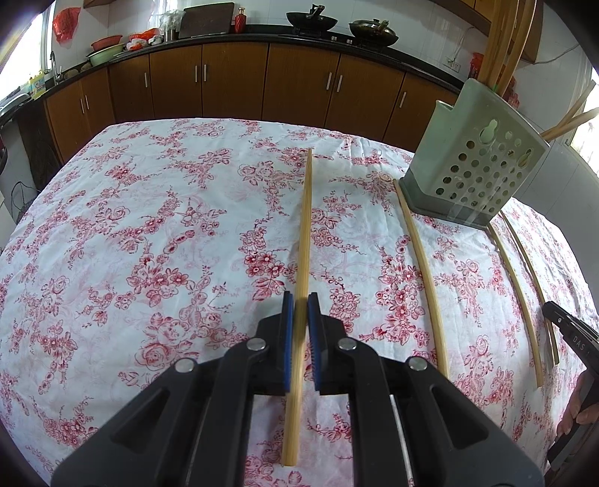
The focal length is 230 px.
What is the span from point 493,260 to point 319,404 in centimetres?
22.3

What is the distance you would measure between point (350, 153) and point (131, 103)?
1.586 m

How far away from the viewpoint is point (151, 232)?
13.8cm

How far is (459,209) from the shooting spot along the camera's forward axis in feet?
0.622

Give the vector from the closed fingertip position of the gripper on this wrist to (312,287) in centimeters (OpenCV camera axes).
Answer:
(0.8, -1.0, 0.2)

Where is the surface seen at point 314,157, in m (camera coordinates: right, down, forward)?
(0.017, -0.090, 0.226)

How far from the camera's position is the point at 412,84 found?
911 mm

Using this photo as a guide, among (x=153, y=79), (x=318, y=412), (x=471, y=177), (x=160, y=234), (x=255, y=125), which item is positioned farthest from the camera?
(x=153, y=79)

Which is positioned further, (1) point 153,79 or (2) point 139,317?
(1) point 153,79

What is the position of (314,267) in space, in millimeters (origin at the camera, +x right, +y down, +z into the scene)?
(10, 14, 142)

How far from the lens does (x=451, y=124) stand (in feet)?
0.438

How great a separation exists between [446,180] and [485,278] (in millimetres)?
98

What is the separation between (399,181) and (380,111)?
3.736 ft

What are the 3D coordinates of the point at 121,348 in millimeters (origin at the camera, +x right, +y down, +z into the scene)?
(-96, 56, 88)

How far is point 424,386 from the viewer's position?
0.167ft

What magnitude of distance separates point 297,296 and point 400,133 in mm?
1387

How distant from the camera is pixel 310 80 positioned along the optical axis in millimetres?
972

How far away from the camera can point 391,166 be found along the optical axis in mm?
244

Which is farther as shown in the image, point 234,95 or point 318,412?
point 234,95

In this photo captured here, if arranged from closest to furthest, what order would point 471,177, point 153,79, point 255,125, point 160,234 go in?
point 160,234, point 471,177, point 255,125, point 153,79

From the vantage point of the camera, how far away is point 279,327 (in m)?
0.085

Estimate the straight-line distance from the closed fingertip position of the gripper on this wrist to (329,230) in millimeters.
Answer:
60

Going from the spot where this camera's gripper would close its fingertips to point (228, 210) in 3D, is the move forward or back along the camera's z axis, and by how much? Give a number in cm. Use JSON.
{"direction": "forward", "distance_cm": 3.1}

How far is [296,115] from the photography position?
1.139 meters

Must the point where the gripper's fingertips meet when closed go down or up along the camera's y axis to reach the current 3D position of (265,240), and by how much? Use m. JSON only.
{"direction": "up", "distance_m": 0.037}

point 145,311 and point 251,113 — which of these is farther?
point 251,113

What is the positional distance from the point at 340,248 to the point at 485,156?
6.08 inches
